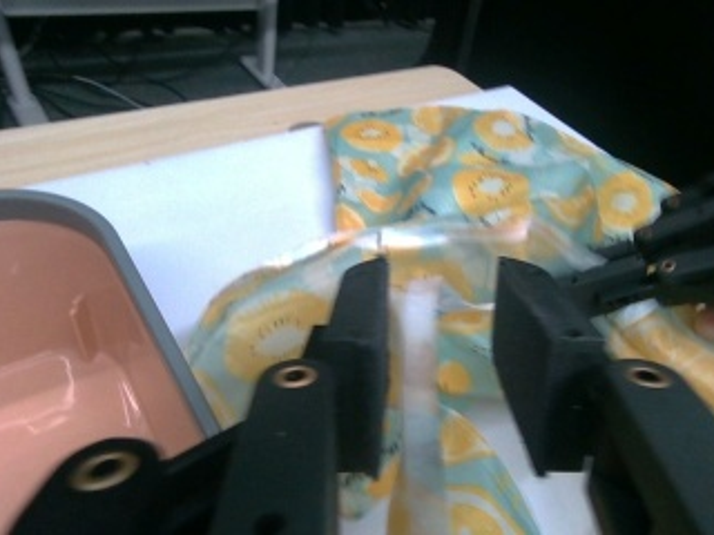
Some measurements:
Question: Checking: how far is the spot at (x=587, y=382) from my camera right now, in centimeters?
Answer: 7.0 centimetres

Question: I'd like the distance from the camera to the spot at (x=333, y=210). Report lengths in centimeters.
Answer: 33.9 centimetres

Question: How far off is the spot at (x=79, y=221) from whoever took this picture, in centimeters?
Answer: 18.6 centimetres

Question: Give me the depth of the spot at (x=708, y=226). Report lengths in centimeters.
Answer: 18.9 centimetres

Question: distance from camera to the spot at (x=380, y=266), in centimeters?
Answer: 11.3 centimetres

Question: 11 centimetres — is the spot at (x=179, y=317) closer than that to the camera? Write 1 for yes and 0 for no.
Answer: 0

